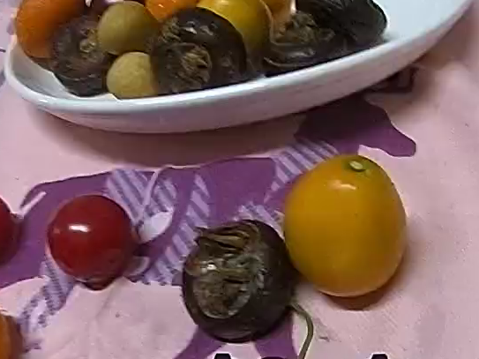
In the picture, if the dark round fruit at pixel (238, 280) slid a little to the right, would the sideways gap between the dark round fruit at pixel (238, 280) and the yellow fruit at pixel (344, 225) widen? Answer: no
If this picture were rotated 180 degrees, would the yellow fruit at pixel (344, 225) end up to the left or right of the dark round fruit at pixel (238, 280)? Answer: left
